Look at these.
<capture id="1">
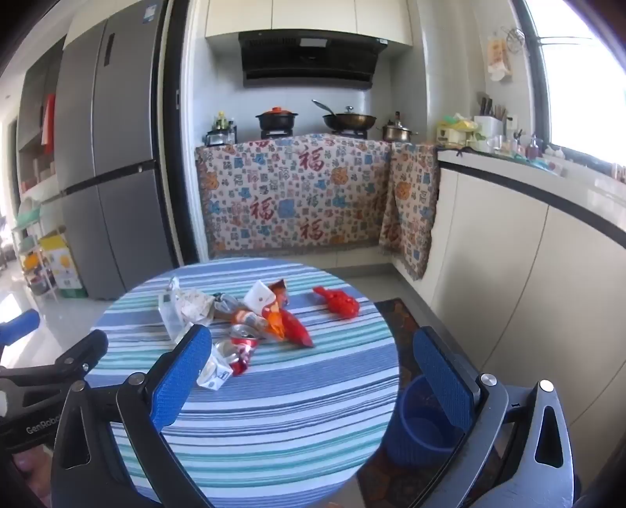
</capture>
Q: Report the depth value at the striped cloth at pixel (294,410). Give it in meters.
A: It's roughly 0.295 meters from the lens.
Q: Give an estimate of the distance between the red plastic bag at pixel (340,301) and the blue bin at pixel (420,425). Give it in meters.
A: I'd say 0.533 meters.
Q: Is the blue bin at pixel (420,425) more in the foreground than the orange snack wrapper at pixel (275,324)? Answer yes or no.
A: no
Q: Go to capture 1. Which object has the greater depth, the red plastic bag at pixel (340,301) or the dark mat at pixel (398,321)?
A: The more distant is the dark mat.
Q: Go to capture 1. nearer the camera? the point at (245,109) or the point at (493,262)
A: The point at (493,262), it seems.
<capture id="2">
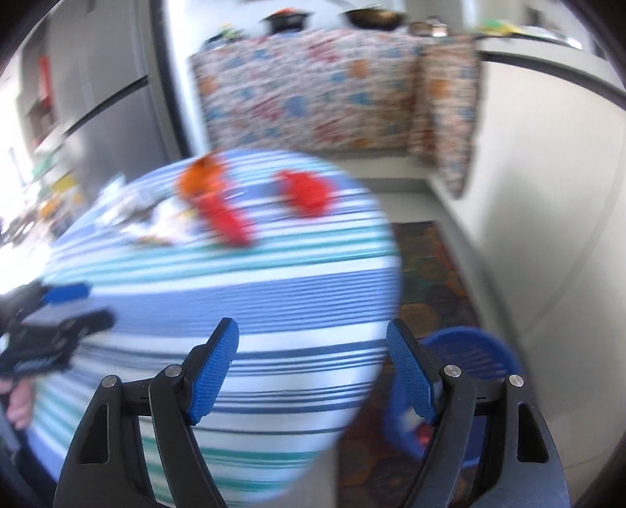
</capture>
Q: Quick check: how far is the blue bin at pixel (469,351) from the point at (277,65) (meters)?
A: Somewhere around 1.091 meters.
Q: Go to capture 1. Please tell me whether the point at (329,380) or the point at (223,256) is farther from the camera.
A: Farther: the point at (223,256)
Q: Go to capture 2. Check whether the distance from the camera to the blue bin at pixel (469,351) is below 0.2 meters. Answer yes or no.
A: no
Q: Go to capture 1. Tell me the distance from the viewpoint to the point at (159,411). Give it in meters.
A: Roughly 0.060 meters from the viewpoint.
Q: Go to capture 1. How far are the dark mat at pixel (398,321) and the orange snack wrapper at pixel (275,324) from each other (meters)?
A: My estimate is 0.899 meters.
